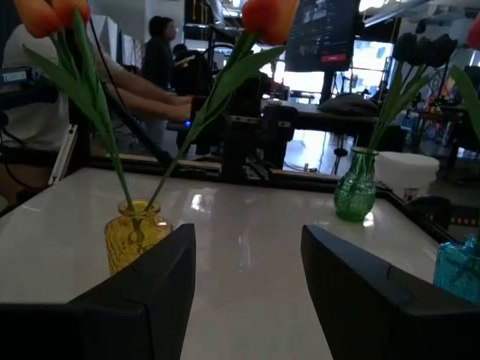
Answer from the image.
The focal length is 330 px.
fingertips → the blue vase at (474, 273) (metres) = 0.35
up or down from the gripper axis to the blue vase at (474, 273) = down
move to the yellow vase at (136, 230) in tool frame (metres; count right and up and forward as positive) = -0.10, -0.11, 0.19
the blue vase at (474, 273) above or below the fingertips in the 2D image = below
